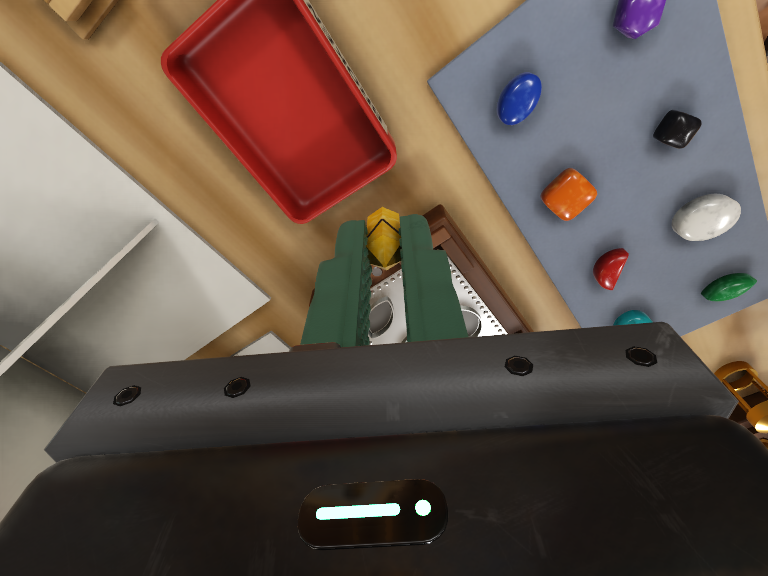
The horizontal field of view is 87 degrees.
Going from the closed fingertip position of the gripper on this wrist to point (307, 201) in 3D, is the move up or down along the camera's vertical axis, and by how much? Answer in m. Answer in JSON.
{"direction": "up", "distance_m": 0.032}

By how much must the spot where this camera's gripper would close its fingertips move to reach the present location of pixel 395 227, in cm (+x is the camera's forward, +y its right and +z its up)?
(-0.6, 0.4, 0.4)

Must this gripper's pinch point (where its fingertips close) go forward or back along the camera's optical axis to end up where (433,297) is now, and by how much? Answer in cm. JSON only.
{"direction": "back", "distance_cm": 5.3}

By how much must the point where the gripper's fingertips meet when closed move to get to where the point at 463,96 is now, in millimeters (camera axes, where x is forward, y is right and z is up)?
(45, 40, 79)

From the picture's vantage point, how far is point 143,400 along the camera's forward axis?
73 millimetres

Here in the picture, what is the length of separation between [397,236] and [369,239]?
1.1 cm

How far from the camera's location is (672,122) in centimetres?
20.7

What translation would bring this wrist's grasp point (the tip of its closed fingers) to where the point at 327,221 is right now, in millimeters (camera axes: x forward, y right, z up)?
(88, -35, 22)

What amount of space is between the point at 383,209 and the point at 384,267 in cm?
3.3

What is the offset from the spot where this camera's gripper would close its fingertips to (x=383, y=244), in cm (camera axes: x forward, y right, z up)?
(-1.7, 0.0, -0.4)

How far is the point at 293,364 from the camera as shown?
7.7 cm

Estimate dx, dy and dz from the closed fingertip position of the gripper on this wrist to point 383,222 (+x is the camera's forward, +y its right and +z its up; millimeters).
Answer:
(-7, 0, 6)

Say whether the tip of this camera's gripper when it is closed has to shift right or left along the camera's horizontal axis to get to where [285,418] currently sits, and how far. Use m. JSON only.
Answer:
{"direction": "left", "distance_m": 0.017}

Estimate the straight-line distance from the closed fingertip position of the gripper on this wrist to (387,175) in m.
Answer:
0.085

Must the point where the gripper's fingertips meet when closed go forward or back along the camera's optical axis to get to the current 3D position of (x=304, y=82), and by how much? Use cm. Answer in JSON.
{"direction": "forward", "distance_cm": 4.0}

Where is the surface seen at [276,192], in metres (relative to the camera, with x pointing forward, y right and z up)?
(0.221, -0.059, 0.052)

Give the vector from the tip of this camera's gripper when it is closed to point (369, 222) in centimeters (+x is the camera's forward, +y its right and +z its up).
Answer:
(0.2, -0.6, 0.7)

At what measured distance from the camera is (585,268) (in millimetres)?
269

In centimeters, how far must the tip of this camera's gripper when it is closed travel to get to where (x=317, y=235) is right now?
10.4
